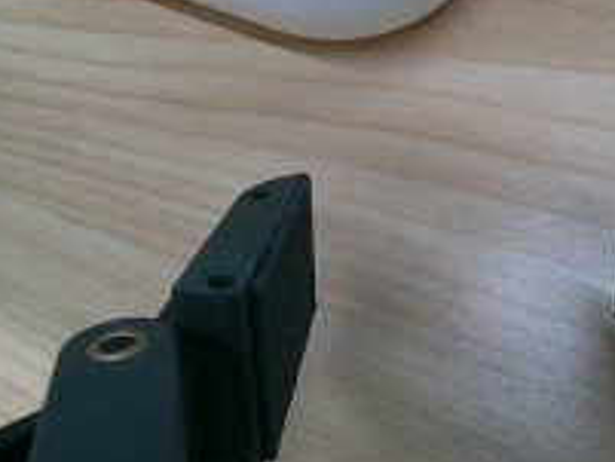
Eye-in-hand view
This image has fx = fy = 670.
The camera sees the spot at pixel (301, 396) at a depth of 11 cm.
Ranking the spot at pixel (313, 84) and the spot at pixel (319, 390) by depth, the farther comes out as the spot at pixel (313, 84).
Seen from the camera, the spot at pixel (374, 258) lies at a depth of 12 cm.
The distance between the lens and the spot at pixel (527, 166) is 12 cm.
The spot at pixel (613, 209) lies at roughly 12 cm from the camera.
